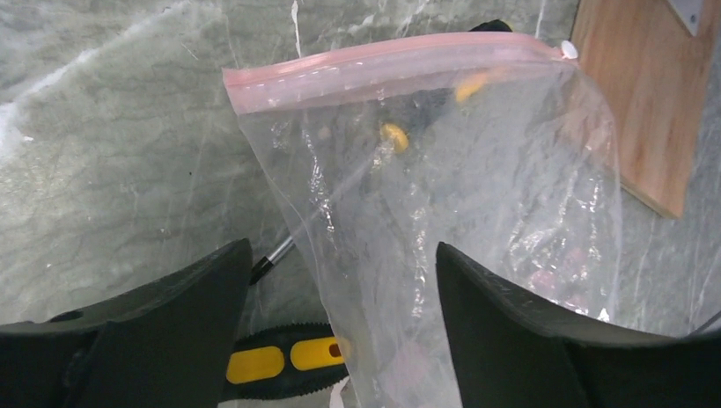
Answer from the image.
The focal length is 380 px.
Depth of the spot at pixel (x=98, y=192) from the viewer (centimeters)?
14.1
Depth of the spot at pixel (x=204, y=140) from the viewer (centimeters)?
15.9
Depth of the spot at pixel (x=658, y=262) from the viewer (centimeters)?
38.9
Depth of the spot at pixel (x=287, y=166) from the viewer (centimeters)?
17.8
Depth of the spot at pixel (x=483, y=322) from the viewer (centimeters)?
9.1
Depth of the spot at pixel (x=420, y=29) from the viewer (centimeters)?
21.6
